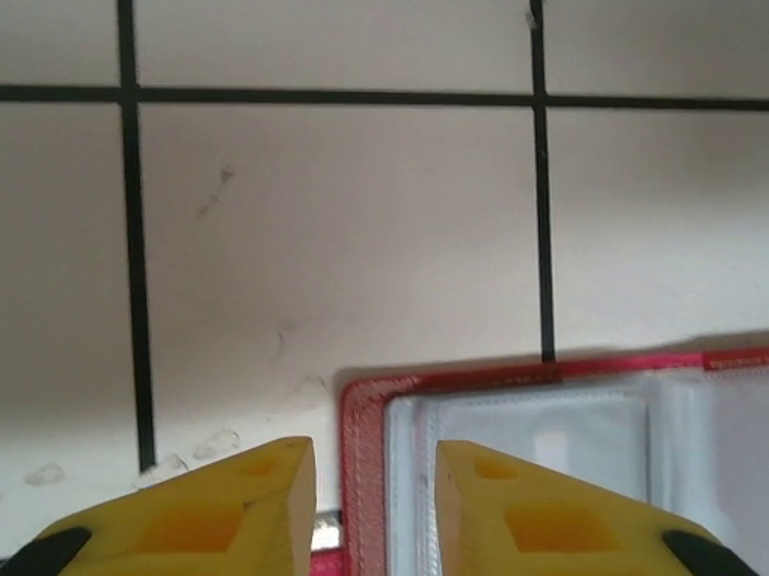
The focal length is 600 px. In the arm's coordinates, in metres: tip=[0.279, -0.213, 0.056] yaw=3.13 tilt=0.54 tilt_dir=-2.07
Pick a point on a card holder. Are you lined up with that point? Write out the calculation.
Card holder: pixel (736, 451)
Where the gripper would land: (317, 397)
Error right in the image ≈ 0.115 m
Error up in the image ≈ -0.021 m
Image right, in the arm's axes = (cos(yaw), sin(yaw)) = (cos(3.13), sin(3.13)) = (-1.000, 0.012)
Image up, in the arm's axes = (-sin(yaw), cos(yaw)) = (-0.012, -1.000)
Move = error right × image right + error up × image up = 0.115 × (-1.000, 0.012) + (-0.021) × (-0.012, -1.000) = (-0.115, 0.022) m
New position = tip + move = (0.279, -0.213) + (-0.115, 0.022) = (0.164, -0.191) m
Length of the move = √((-0.115)² + 0.022²) = 0.117 m
Lined up (within 0.02 m)? 0.117 ≥ 0.02, so no
